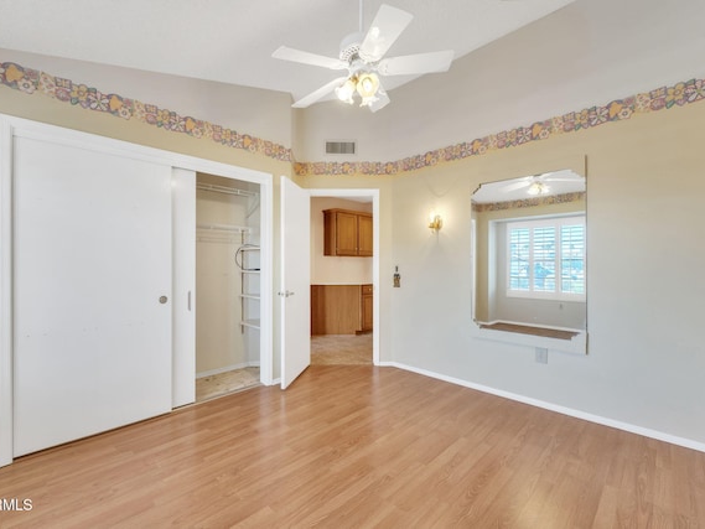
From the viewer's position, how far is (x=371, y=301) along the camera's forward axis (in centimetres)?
599

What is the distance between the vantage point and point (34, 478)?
5.95 ft

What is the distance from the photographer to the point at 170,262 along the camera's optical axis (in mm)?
2640

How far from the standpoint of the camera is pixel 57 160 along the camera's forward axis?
210 centimetres

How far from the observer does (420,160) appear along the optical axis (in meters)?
3.74

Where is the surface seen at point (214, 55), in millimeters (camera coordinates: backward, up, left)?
(-2490, 1662, 1095)

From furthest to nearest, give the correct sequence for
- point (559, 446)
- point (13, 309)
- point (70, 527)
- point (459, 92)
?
point (459, 92) → point (559, 446) → point (13, 309) → point (70, 527)

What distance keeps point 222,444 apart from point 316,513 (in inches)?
37.6

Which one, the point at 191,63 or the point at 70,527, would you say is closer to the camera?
the point at 70,527

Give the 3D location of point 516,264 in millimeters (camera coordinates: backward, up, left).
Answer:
(-3160, 1, -1574)

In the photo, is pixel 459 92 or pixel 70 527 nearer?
pixel 70 527

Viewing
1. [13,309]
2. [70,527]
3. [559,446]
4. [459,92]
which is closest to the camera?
[70,527]

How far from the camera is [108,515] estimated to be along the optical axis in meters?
1.56

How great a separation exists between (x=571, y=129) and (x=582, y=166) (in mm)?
337

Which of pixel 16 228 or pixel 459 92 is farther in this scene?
pixel 459 92

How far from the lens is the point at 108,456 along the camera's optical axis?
2051 mm

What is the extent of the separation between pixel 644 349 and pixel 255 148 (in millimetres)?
3709

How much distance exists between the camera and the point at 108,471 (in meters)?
1.90

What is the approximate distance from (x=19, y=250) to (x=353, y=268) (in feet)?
15.5

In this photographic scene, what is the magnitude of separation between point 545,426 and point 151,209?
3571 millimetres

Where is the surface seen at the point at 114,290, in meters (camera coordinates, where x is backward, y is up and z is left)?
(-2.35, -0.20, 1.80)

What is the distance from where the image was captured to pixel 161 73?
2.58 meters

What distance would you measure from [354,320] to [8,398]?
4474mm
